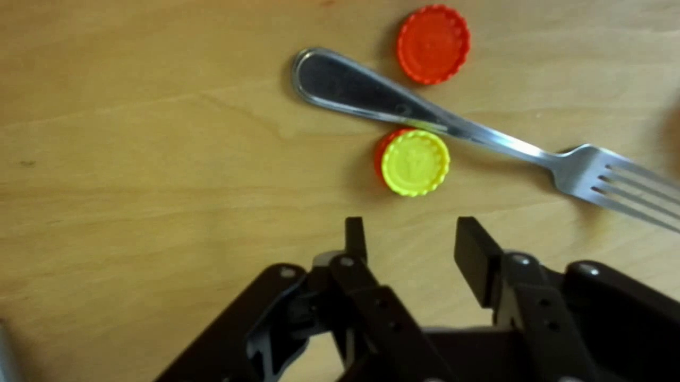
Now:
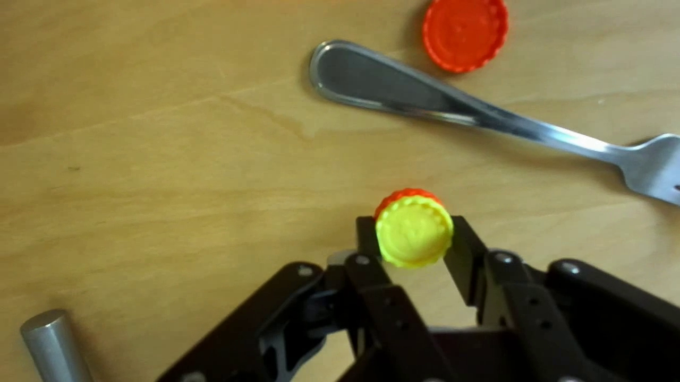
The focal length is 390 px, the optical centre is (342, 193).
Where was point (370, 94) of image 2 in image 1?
[346, 99]
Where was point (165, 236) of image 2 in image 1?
[128, 235]
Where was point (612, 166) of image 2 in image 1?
[546, 170]
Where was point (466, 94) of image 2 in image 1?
[432, 104]
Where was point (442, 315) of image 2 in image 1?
hidden
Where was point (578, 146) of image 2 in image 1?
[521, 152]
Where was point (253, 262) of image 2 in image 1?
[222, 260]
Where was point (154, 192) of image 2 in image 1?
[119, 189]
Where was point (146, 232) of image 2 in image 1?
[107, 231]
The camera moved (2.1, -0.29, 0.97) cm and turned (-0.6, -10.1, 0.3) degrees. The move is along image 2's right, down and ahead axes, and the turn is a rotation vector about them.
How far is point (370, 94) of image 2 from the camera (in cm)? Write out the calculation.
Match in image 1: (346, 99)
Lens distortion: small
Corrected for the turn = (346, 99) rotated by (0.6, 10.1, -0.3) degrees = (415, 93)
Disparity in x = 415 - 370 = 45 px
Pixels from centre = 415 - 342 = 73 px
Depth = (focal length · move right - pixels from centre · move ahead) / disparity = (390 · 2.1 - 73 · 0.97) / 45 = (819 - 70.81) / 45 = 748.19 / 45 = 16.6 cm
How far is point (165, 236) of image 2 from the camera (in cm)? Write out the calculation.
Match in image 1: (128, 235)
Lens distortion: small
Corrected for the turn = (128, 235) rotated by (0.6, 10.1, -0.3) degrees = (211, 229)
Disparity in x = 211 - 165 = 46 px
Pixels from centre = 211 - 342 = -131 px
Depth = (focal length · move right - pixels from centre · move ahead) / disparity = (390 · 2.1 - (-131) · 0.97) / 46 = (819 - (-127.07)) / 46 = 946.07 / 46 = 20.6 cm
